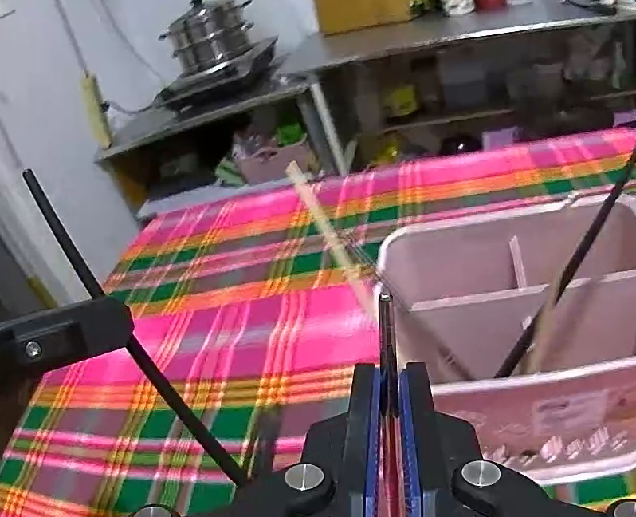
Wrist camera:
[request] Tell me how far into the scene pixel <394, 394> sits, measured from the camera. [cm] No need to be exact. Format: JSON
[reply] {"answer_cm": 11}
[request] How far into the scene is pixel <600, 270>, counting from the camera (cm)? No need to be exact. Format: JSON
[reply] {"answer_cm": 26}
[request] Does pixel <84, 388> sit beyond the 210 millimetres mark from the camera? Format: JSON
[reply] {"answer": true}
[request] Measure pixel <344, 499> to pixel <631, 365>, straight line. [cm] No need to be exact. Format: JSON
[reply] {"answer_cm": 18}
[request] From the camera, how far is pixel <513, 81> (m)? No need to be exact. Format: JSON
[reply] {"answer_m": 1.42}
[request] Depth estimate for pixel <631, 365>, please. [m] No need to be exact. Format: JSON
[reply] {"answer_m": 0.19}
